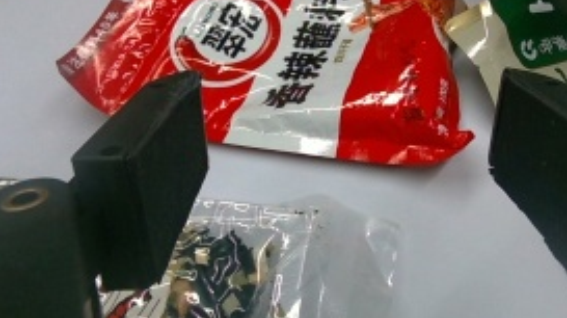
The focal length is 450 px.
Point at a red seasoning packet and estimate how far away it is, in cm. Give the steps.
Position in the image: (314, 48)
Edges: (106, 6), (457, 101)
Apparent size = √((457 - 106)² + (101 - 6)²) = 364 px
Real size ≈ 21.0 cm
Depth = focal length × real size / apparent size = 450 × 21.0 / 364 = 26.0 cm
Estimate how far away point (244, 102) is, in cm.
24.5
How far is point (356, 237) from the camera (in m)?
0.19
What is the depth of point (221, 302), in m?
0.17
